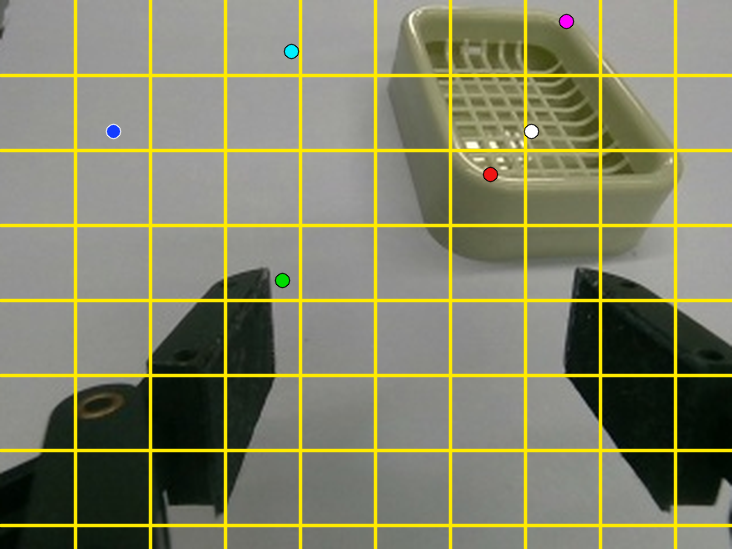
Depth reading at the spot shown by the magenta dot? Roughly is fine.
about 23 cm
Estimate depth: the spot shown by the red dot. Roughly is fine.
about 16 cm
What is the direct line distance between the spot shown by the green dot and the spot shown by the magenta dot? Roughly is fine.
about 18 cm
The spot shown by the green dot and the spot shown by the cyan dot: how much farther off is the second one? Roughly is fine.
about 9 cm
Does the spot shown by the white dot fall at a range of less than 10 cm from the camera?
no
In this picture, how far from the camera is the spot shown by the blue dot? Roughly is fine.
about 20 cm
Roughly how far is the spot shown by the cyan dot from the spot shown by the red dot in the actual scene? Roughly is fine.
about 15 cm
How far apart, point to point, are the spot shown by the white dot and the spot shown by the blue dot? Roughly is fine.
about 17 cm
